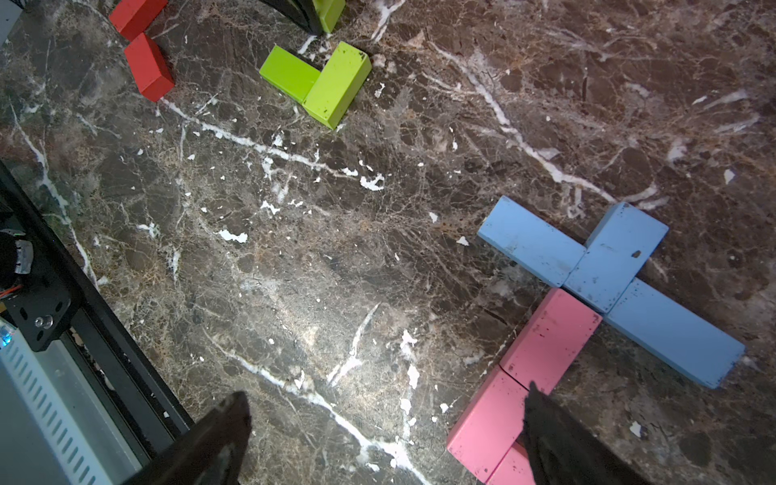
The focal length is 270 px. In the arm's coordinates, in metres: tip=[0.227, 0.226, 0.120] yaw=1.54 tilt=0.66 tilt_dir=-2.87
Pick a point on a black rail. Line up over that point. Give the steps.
Black rail: pixel (85, 293)
Spot straight below the gripper: (418, 349)
Offset right in the picture ~ -0.348 m
Offset up in the picture ~ 0.035 m
Picture right, in the arm's axes = (cos(yaw), sin(yaw)) = (cos(1.54), sin(1.54)) = (0.031, 1.000)
Picture up, in the arm's axes = (-sin(yaw), cos(yaw)) = (-1.000, 0.031)
Move = offset right * picture right + offset up * picture up = -0.348 * (0.031, 1.000) + 0.035 * (-1.000, 0.031) = (-0.046, -0.347) m
Goal = tip + move = (0.227, 0.226) + (-0.046, -0.347) = (0.181, -0.121) m
Distance to move = sqrt((-0.046)**2 + (-0.347)**2) = 0.350 m
Already lined up (within 0.02 m)? 0.350 >= 0.02, so no
